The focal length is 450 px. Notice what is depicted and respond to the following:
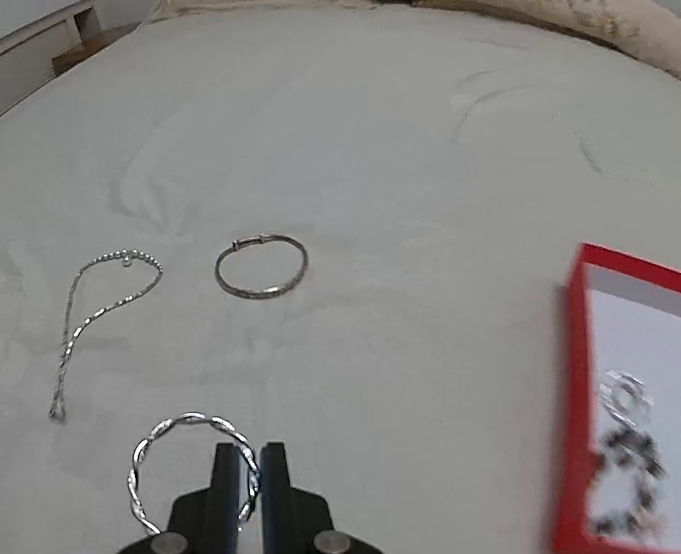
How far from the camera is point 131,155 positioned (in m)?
0.492

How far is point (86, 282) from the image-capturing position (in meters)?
0.328

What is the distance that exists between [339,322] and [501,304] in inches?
4.60

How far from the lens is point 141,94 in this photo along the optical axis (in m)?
0.668

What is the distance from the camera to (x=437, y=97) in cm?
58.0

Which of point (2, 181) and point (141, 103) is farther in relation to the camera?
point (141, 103)

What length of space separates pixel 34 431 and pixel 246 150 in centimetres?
35.3

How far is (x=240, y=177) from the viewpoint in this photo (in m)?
0.428

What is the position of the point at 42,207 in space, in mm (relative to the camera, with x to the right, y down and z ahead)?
(-329, -90, 424)

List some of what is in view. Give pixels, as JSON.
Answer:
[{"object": "twisted bracelet", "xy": [182, 460]}]

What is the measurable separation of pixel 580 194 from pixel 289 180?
0.981 ft

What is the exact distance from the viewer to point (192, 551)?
0.222 feet

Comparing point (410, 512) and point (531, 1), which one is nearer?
point (410, 512)

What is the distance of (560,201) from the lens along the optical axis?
402mm

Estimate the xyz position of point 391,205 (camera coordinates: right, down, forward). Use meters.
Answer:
(0.046, -0.062, 0.388)

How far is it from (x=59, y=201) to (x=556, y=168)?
55.2 centimetres

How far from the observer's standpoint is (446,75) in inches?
25.95
